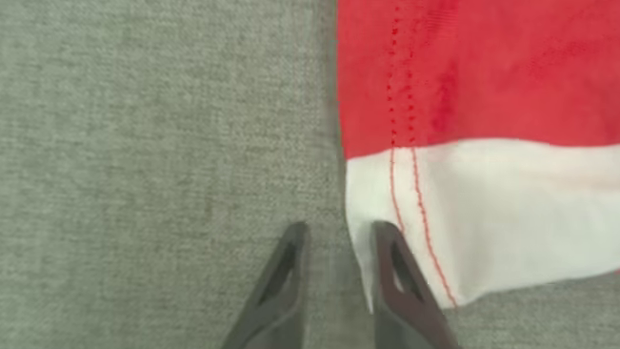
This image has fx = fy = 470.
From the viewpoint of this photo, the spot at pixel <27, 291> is 9.1 cm away.
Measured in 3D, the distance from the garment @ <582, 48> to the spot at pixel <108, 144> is 10.5 cm.
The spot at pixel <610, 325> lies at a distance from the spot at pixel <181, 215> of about 9.6 cm.
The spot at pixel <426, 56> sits 9.9 cm from the camera.
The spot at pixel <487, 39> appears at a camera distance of 10.0 cm.
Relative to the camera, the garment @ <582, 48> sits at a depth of 10.2 cm.
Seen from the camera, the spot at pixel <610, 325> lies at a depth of 9.8 cm.
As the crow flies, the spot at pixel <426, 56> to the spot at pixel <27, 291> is 9.3 cm.
